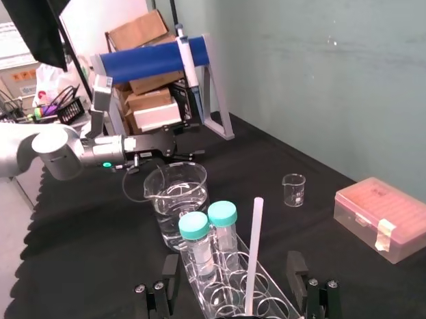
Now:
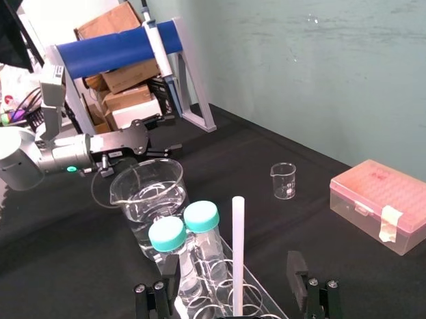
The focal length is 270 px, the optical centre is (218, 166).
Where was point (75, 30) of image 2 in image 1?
[106, 33]
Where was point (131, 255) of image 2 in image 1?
[154, 244]
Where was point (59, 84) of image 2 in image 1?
[109, 92]
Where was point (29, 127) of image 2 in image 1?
[58, 121]
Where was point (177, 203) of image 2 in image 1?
[198, 202]
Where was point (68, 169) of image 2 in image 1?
[104, 164]
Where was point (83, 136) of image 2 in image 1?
[119, 137]
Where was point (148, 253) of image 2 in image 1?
[169, 243]
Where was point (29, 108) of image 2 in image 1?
[61, 105]
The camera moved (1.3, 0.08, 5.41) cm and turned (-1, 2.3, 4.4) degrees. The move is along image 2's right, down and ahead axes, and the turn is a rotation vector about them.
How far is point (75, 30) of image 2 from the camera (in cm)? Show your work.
Same point in image 1: (106, 33)
Lens distortion: small
With the camera's turn undone = (106, 33) rotated by (1, -2.3, -4.4) degrees = (82, 34)
Shift in x = 82 - 75 = 7 px, too small to triangulate
Estimated depth ~ 157.4 cm
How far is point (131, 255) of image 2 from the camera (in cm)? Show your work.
Same point in image 1: (154, 244)
Lens distortion: small
With the camera's turn undone = (154, 244) rotated by (1, -2.3, -4.4) degrees = (149, 245)
Shift in x = 149 - 131 = 18 px
Pixels from centre = 149 - 218 = -69 px
Depth = (focal length * move right - pixels from centre * move ahead) / shift = (270 * 1.3 - (-69) * 5.41) / 18 = (351 - (-373.29)) / 18 = 724.29 / 18 = 40.2 cm
